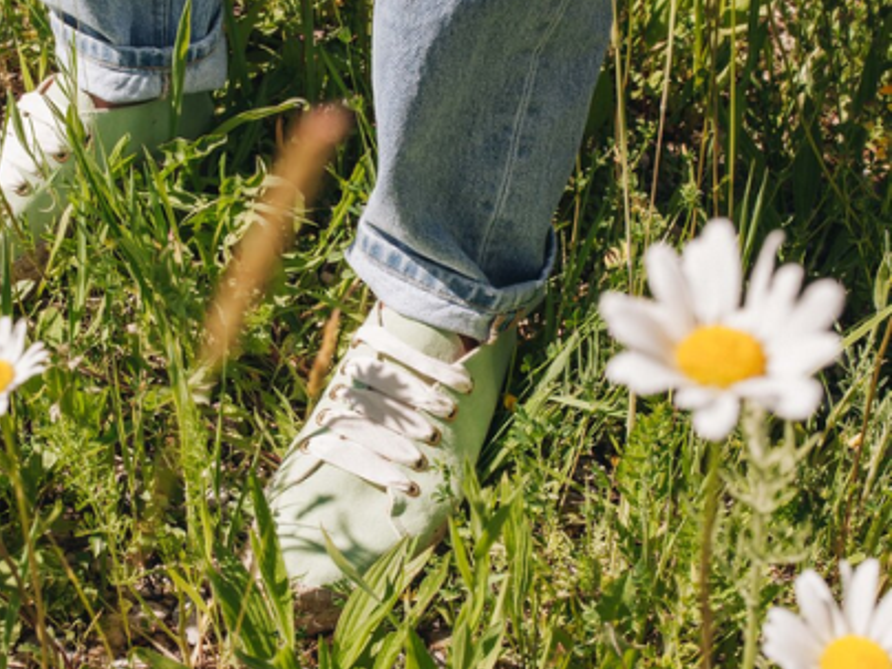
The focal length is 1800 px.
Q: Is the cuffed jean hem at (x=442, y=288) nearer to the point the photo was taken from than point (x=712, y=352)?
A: no
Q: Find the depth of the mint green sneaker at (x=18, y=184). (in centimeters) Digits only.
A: 118.6
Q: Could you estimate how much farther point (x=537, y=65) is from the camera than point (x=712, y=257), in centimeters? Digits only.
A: 34.8
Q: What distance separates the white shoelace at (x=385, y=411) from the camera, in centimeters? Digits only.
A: 108.0
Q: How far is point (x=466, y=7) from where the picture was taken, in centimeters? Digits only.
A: 95.1
